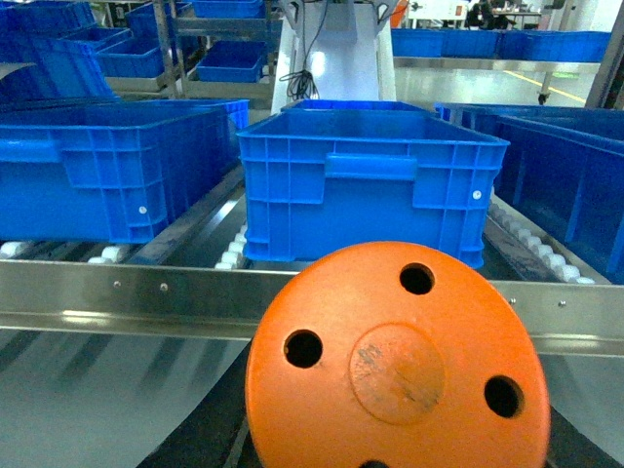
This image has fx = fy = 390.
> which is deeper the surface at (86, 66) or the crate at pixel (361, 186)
The surface at (86, 66)
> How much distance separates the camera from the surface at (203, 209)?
0.658 m
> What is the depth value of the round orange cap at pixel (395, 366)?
0.071 m
